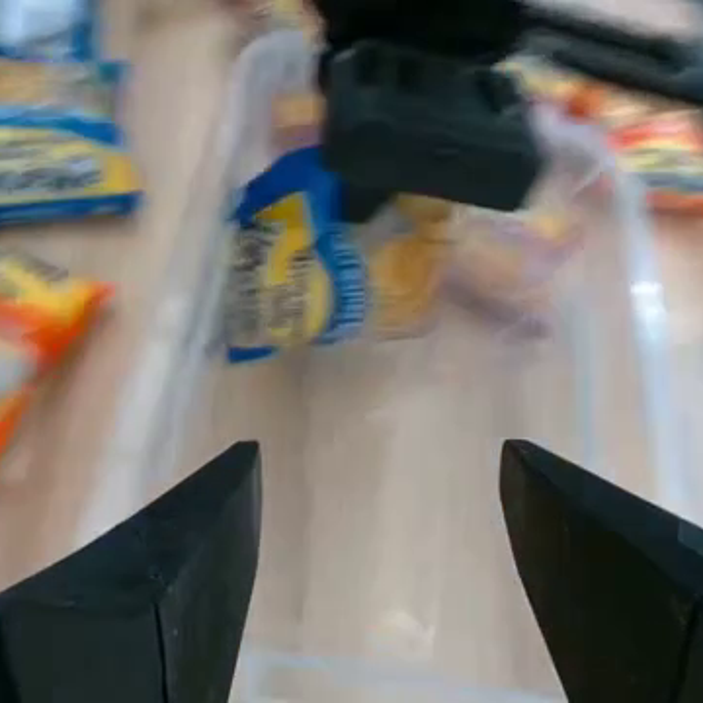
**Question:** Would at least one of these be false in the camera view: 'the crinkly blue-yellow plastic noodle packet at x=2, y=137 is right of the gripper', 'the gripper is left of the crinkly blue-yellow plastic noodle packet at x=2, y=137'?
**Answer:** yes

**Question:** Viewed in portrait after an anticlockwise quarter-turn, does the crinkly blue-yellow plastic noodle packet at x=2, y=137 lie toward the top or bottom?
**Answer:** bottom

